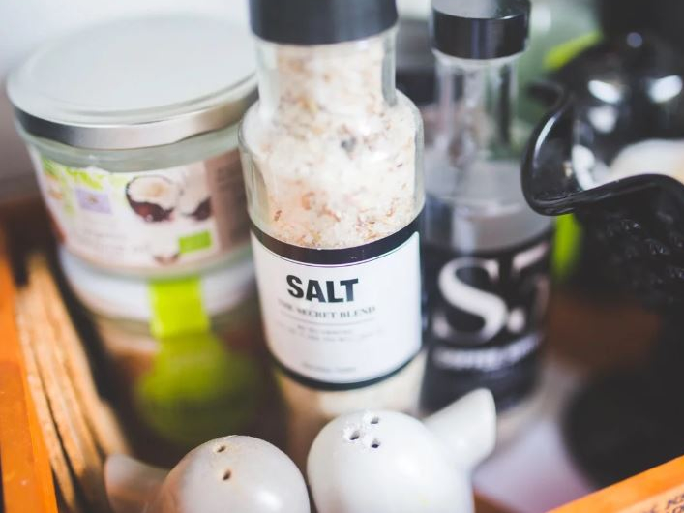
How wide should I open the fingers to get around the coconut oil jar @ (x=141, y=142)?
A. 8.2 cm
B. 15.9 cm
A

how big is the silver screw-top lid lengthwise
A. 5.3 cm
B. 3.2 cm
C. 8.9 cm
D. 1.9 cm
C

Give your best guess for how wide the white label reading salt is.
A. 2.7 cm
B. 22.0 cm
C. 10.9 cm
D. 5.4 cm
D

